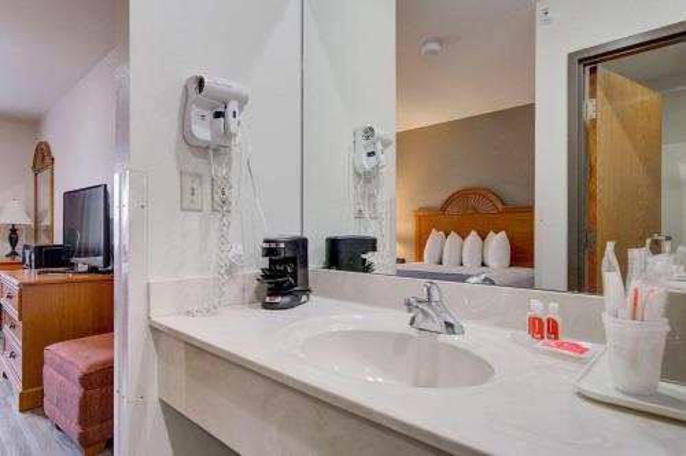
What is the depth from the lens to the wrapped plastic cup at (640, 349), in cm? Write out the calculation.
Edges: (634, 320), (634, 395)
Actual size parallel to the image plane ≈ 10.8 cm
Size in the image = 395 - 320 = 75 px
Focal length ≈ 390 px
Distance from the camera = focal length · actual size / size in the image = 390 · 10.8 / 75 = 56.2 cm
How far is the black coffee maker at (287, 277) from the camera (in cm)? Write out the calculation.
Edges: (284, 236), (284, 309)
Actual size parallel to the image plane ≈ 24.7 cm
Size in the image = 309 - 236 = 73 px
Distance from the camera = focal length · actual size / size in the image = 390 · 24.7 / 73 = 132.0 cm
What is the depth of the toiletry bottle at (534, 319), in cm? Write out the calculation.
Edges: (535, 299), (536, 340)
Actual size parallel to the image plane ≈ 9.3 cm
Size in the image = √((536 - 535)² + (340 - 299)²) = 41 px
Distance from the camera = focal length · actual size / size in the image = 390 · 9.3 / 41 = 88.5 cm
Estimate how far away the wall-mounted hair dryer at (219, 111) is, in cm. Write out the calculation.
Edges: (212, 77), (212, 148)
Actual size parallel to the image plane ≈ 21.4 cm
Size in the image = 148 - 77 = 71 px
Distance from the camera = focal length · actual size / size in the image = 390 · 21.4 / 71 = 117.5 cm
